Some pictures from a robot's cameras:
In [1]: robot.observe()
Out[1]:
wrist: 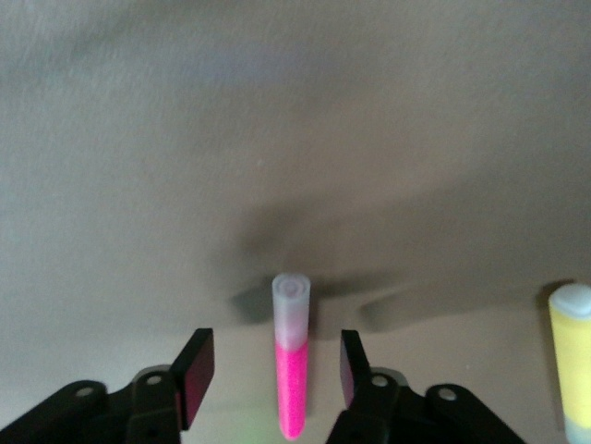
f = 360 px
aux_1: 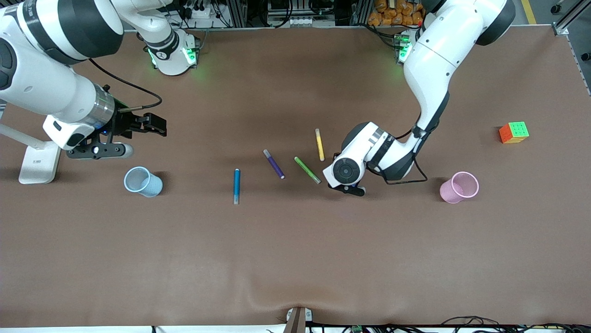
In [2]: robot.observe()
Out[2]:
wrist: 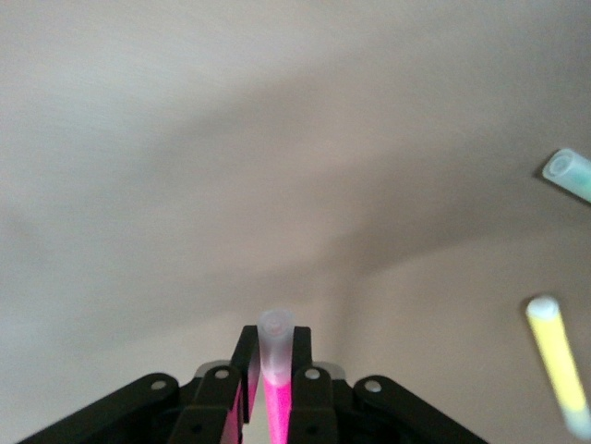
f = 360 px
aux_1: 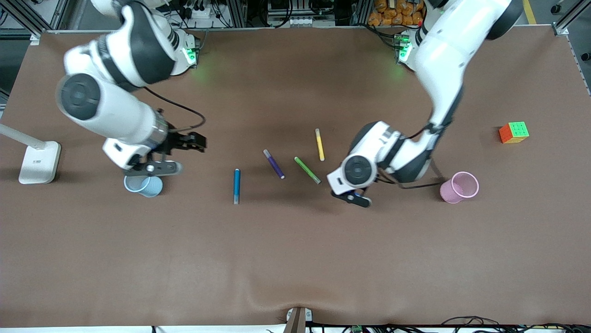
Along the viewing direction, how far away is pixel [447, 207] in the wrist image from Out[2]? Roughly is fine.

The depth is 186mm.

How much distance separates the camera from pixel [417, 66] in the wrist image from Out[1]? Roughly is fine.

That's 95mm.

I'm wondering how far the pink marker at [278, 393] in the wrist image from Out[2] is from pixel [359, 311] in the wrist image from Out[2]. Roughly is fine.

Just about 83mm.

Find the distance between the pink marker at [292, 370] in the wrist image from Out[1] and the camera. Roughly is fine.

Roughly 173mm.

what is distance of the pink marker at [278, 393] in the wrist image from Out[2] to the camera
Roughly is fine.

161mm or so.

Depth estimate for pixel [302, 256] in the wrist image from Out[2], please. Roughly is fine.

Roughly 208mm.

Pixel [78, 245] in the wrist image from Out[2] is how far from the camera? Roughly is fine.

Approximately 216mm.

